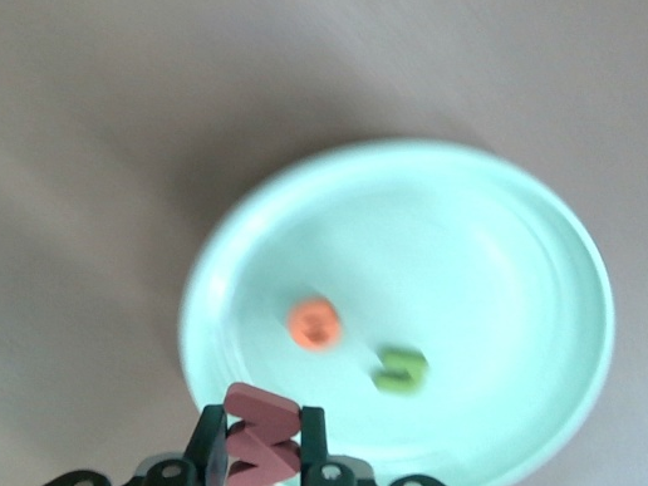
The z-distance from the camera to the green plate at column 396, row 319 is 24.8 centimetres.
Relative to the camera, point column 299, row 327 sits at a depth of 24.0 centimetres.
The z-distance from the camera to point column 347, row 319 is 24.7 centimetres.
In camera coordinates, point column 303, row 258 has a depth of 23.4 centimetres.
